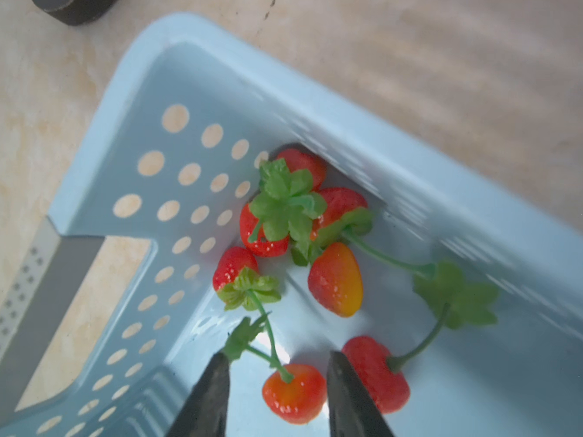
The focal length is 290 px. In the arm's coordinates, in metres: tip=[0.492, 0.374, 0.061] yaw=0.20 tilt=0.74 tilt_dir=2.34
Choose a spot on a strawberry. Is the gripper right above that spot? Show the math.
Strawberry: at (335, 283)
Where the gripper would land: (316, 324)
Error right in the image ≈ 0.013 m
Error up in the image ≈ 0.019 m
Image right, in the arm's axes = (cos(yaw), sin(yaw)) = (cos(0.20), sin(0.20)) = (0.980, 0.199)
Image up, in the arm's axes = (-sin(yaw), cos(yaw)) = (-0.199, 0.980)
Move = error right * image right + error up * image up = 0.013 * (0.980, 0.199) + 0.019 * (-0.199, 0.980) = (0.009, 0.021) m
Target = tip + move = (0.492, 0.374) + (0.009, 0.021) = (0.501, 0.395) m
Distance to move = sqrt(0.009^2 + 0.021^2) = 0.023 m
Lined up (within 0.02 m)? 0.023 >= 0.02, so no
